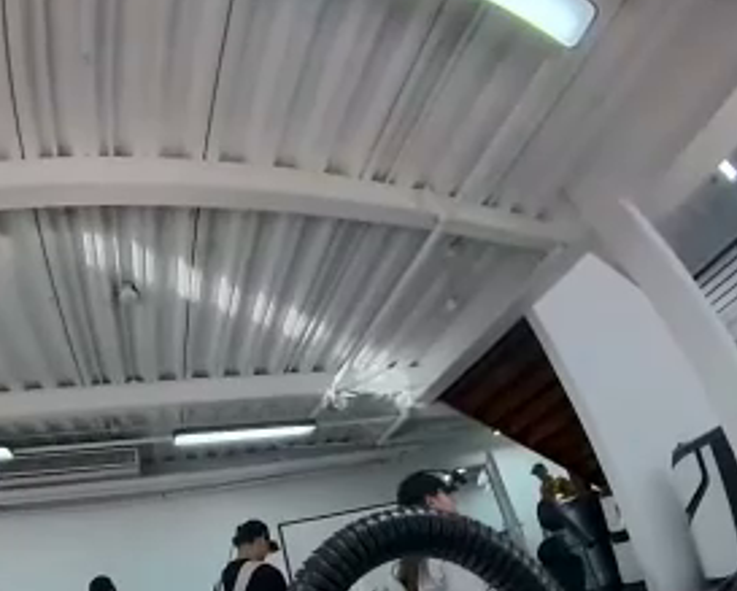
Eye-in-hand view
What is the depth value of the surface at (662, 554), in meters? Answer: 1.951 meters
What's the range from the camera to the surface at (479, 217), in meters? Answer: 2.253 meters
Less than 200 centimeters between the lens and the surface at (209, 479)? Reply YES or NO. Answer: NO
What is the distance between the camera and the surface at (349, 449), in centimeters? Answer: 424.4 centimeters
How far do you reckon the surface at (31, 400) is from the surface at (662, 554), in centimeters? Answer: 420.2 centimeters
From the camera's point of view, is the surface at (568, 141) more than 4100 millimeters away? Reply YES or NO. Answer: NO
